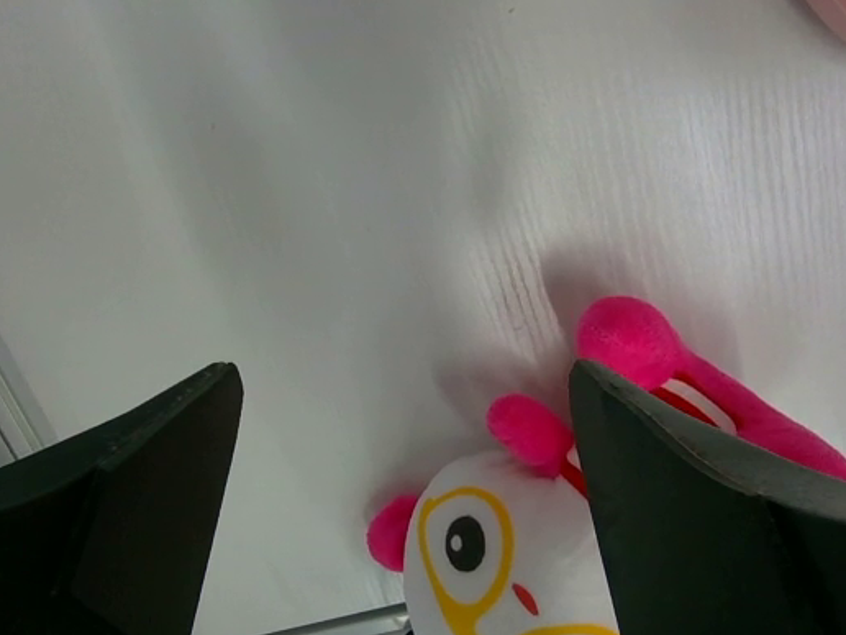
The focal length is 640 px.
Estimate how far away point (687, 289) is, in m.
0.282
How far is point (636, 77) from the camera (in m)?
0.253
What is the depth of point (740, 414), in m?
0.241
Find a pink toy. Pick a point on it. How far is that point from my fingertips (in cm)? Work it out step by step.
Where the fingertips would meet: pixel (402, 379), depth ≈ 14.9 cm
Pink toy: pixel (622, 335), depth ≈ 23.5 cm
Forward = object depth - fingertip depth = 23.5 - 14.9 = 8.6 cm
Right of the fingertips ≈ 8.1 cm
Down from the fingertips ≈ -0.5 cm
Distance = sqrt(forward^2 + right^2 + down^2) = sqrt(8.6^2 + 8.1^2 + (-0.5)^2) = 11.8 cm
